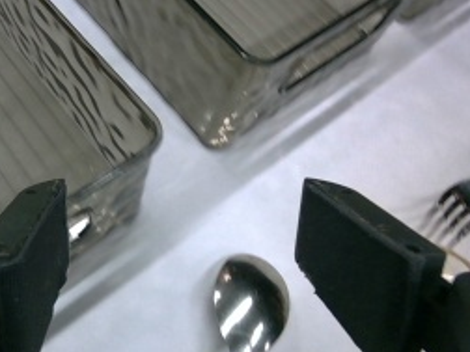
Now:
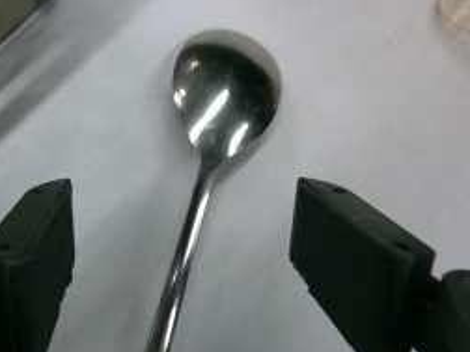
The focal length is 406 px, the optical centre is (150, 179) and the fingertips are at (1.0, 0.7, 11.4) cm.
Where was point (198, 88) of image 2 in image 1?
[229, 294]
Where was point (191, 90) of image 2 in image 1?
[224, 295]
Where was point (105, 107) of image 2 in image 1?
[161, 300]
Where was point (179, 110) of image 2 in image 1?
[216, 309]
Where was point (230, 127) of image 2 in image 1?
[252, 326]
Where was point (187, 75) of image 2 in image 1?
[223, 283]
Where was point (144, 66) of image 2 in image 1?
[192, 273]
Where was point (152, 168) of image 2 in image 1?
out of view
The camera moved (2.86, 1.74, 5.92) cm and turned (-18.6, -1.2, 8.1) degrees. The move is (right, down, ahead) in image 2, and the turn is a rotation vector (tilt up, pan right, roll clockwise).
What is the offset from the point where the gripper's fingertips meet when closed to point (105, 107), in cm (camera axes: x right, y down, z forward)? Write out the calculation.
Same point in image 1: (161, 300)
Lens distortion: small
Corrected for the turn = (161, 300) rotated by (18.6, 1.2, -8.1) degrees = (176, 162)
Disparity in x = 176 - 105 = 71 px
Pixels from centre = 176 - 150 = 26 px
Depth = (focal length · move right - pixels from centre · move ahead) / disparity = (406 · 2.86 - 26 · 5.92) / 71 = (1161.16 - 153.92) / 71 = 1007.24 / 71 = 14.2 cm
Right of the camera = (x - centre x) · depth / focal length = (105 - 150) · 14.2 / 406 = -1.6 cm
Down from the camera = (y - centre y) · depth / focal length = (107 - 179) · 14.2 / 406 = -2.5 cm
Offset = (right, down, depth) - fingertips = (-1.6, -2.5, 14.2) - (1.0, 0.7, 11.4) = (-2.6, -3.2, 2.8) cm
Between the fingers? no
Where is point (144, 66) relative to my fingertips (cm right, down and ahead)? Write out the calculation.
Same point in image 1: (192, 273)
Lens distortion: small
Corrected for the turn = (192, 273) rotated by (18.6, 1.2, -8.1) degrees = (203, 133)
Disparity in y = 133 - 66 = 67 px
Pixels from centre = 133 - 179 = -46 px
Depth = (focal length · move down - pixels from centre · move ahead) / disparity = (406 · 1.74 - (-46) · 5.92) / 67 = (706.44 - (-272.32)) / 67 = 978.76 / 67 = 14.6 cm
Right of the camera = (x - centre x) · depth / focal length = (144 - 150) · 14.6 / 406 = -0.2 cm
Down from the camera = (y - centre y) · depth / focal length = (66 - 179) · 14.6 / 406 = -4.1 cm
Offset = (right, down, depth) - fingertips = (-0.2, -4.1, 14.6) - (1.0, 0.7, 11.4) = (-1.2, -4.8, 3.2) cm
Between the fingers? no
